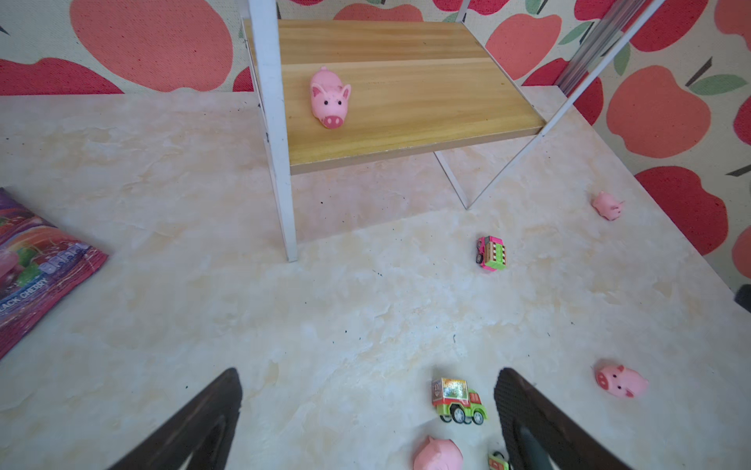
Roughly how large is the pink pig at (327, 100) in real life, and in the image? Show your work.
Physical span ~ 4.3 cm
Opposite edges: (323, 124), (333, 72)
Span in pixels = sqrt((333 - 323)**2 + (124 - 72)**2) = 53 px
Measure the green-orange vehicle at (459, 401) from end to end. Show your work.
Physical span ~ 5.0 cm
Opposite edges: (432, 399), (481, 403)
Span in pixels = sqrt((481 - 432)**2 + (403 - 399)**2) = 49 px
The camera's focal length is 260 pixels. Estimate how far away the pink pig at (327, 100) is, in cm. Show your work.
Depth = focal length * physical span / span in pixels = 260 * 4.3 / 53 = 21.1 cm
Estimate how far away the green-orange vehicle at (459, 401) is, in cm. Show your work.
Depth = focal length * physical span / span in pixels = 260 * 5.0 / 49 = 26.5 cm
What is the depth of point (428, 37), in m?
0.333
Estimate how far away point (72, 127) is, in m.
0.373
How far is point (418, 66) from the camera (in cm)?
29.8
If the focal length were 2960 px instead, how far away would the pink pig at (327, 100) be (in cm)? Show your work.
Depth = focal length * physical span / span in pixels = 2960 * 4.3 / 53 = 240.2 cm
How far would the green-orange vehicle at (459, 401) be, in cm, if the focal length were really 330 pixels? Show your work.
Depth = focal length * physical span / span in pixels = 330 * 5.0 / 49 = 33.7 cm
